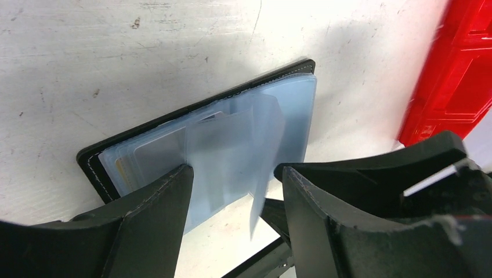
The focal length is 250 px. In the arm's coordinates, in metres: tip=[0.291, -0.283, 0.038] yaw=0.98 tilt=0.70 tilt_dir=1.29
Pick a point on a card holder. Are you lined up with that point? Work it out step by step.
Card holder: at (203, 124)
Where the gripper would land if lowered vertically: (215, 151)
Offset right in the image: about -0.006 m
Offset up in the image: about 0.023 m
Image right, in the arm's axes = (cos(yaw), sin(yaw)) = (cos(0.98), sin(0.98)) = (0.557, 0.830)
Image up, in the arm's axes = (-sin(yaw), cos(yaw)) = (-0.830, 0.557)
Move = offset right * image right + offset up * image up = -0.006 * (0.557, 0.830) + 0.023 * (-0.830, 0.557) = (-0.022, 0.008) m
Target = tip + move = (0.291, -0.283) + (-0.022, 0.008) = (0.269, -0.275) m
Length of the move = sqrt((-0.022)^2 + 0.008^2) = 0.023 m
Lined up (within 0.02 m)? 0.023 >= 0.02, so no
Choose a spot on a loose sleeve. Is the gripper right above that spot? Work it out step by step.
Loose sleeve: at (268, 150)
Where the gripper would land if lowered vertically: (215, 151)
Offset right in the image: about 0.043 m
Offset up in the image: about -0.019 m
Image right, in the arm's axes = (cos(yaw), sin(yaw)) = (cos(0.98), sin(0.98)) = (0.557, 0.830)
Image up, in the arm's axes = (-sin(yaw), cos(yaw)) = (-0.830, 0.557)
Move = offset right * image right + offset up * image up = 0.043 * (0.557, 0.830) + (-0.019) * (-0.830, 0.557) = (0.040, 0.025) m
Target = tip + move = (0.291, -0.283) + (0.040, 0.025) = (0.331, -0.258) m
Length of the move = sqrt(0.040^2 + 0.025^2) = 0.047 m
Lined up (within 0.02 m)? 0.047 >= 0.02, so no
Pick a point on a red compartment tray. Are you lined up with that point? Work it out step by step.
Red compartment tray: at (458, 75)
Where the gripper would land if lowered vertically: (215, 151)
Offset right in the image: about 0.346 m
Offset up in the image: about -0.030 m, after correcting for the viewing angle (in raw pixels, the point is above the landing spot)
Image right, in the arm's axes = (cos(yaw), sin(yaw)) = (cos(0.98), sin(0.98)) = (0.557, 0.830)
Image up, in the arm's axes = (-sin(yaw), cos(yaw)) = (-0.830, 0.557)
Move = offset right * image right + offset up * image up = 0.346 * (0.557, 0.830) + (-0.030) * (-0.830, 0.557) = (0.218, 0.270) m
Target = tip + move = (0.291, -0.283) + (0.218, 0.270) = (0.509, -0.013) m
Length of the move = sqrt(0.218^2 + 0.270^2) = 0.347 m
Lined up (within 0.02 m)? 0.347 >= 0.02, so no
